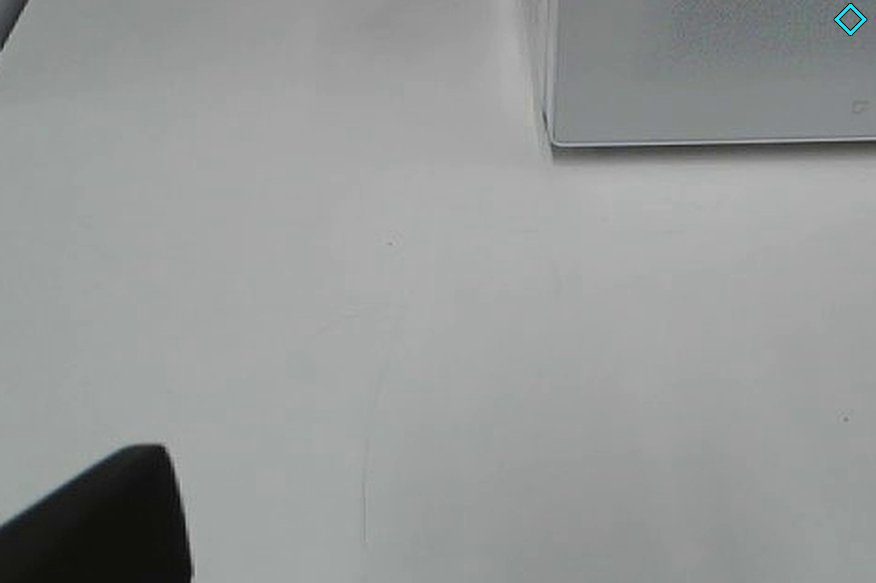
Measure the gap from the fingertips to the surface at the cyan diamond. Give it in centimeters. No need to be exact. 43
